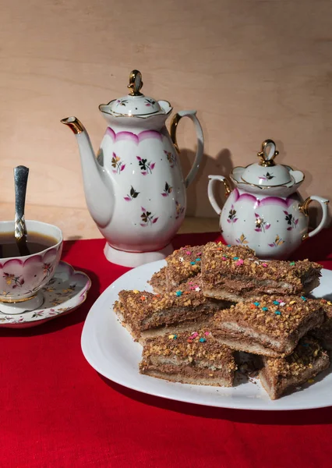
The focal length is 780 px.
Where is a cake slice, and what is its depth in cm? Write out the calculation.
Position in the image: (253, 274)
Endpoints: (202, 269), (317, 280)
Apparent size = √((317 - 202)² + (280 - 269)²) = 116 px
Actual size ≈ 12.0 cm
Distance = focal length × actual size / apparent size = 780 × 12.0 / 116 = 80.7 cm
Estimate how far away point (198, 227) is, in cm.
112.6
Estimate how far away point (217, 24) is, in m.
1.033
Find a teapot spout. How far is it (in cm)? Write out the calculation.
Position in the image: (93, 176)
Endpoints: (75, 117), (107, 225)
Apparent size = √((107 - 75)² + (225 - 117)²) = 113 px
Actual size ≈ 13.5 cm
Distance = focal length × actual size / apparent size = 780 × 13.5 / 113 = 93.2 cm
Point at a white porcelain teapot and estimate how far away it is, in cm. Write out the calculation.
Position in the image: (135, 176)
Endpoints: (134, 70), (137, 264)
Apparent size = √((137 - 134)² + (264 - 70)²) = 194 px
Actual size ≈ 23.3 cm
Distance = focal length × actual size / apparent size = 780 × 23.3 / 194 = 93.7 cm
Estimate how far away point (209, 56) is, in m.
1.048
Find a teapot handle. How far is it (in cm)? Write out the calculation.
Position in the image: (199, 141)
Endpoints: (184, 111), (190, 183)
Apparent size = √((190 - 184)² + (183 - 111)²) = 72 px
Actual size ≈ 9.3 cm
Distance = focal length × actual size / apparent size = 780 × 9.3 / 72 = 100.8 cm
